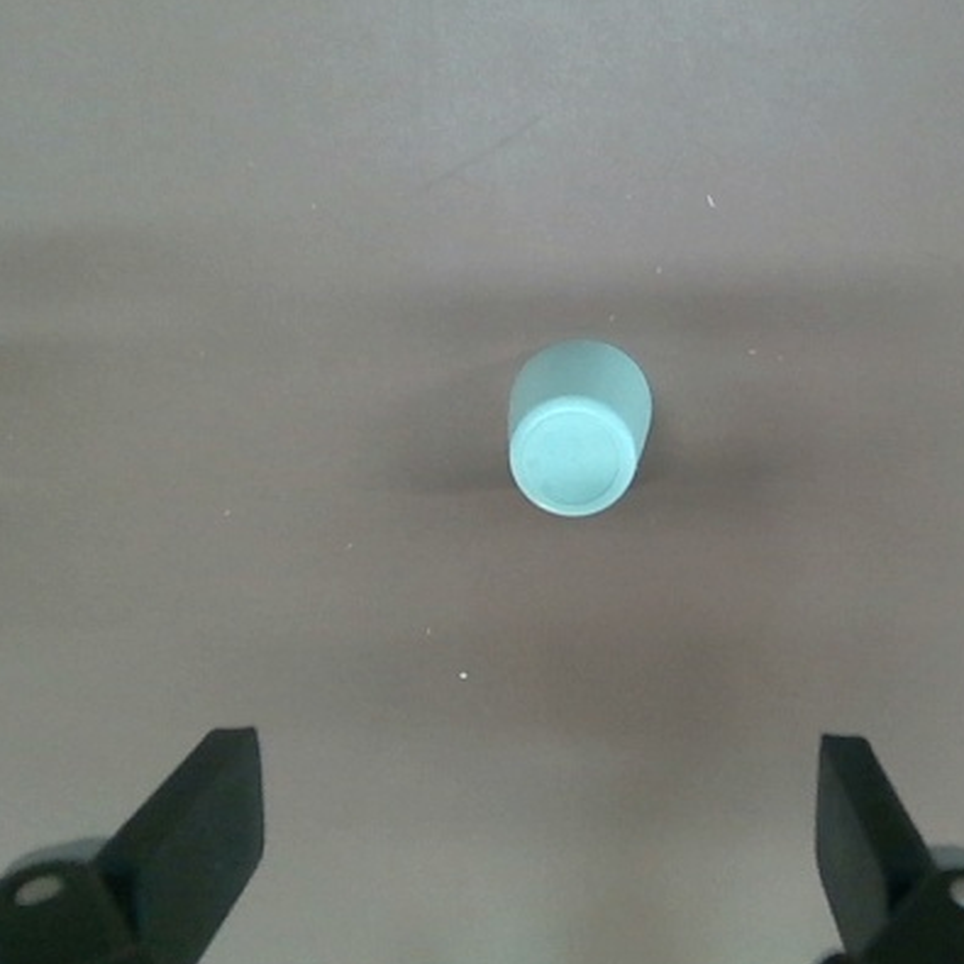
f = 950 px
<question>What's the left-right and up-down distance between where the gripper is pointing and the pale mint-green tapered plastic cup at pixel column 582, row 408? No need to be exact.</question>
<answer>right: 0 cm and up: 3 cm</answer>
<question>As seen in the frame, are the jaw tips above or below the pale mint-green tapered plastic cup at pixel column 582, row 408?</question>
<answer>below</answer>
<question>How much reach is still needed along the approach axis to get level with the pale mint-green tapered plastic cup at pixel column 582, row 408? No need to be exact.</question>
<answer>25 cm</answer>
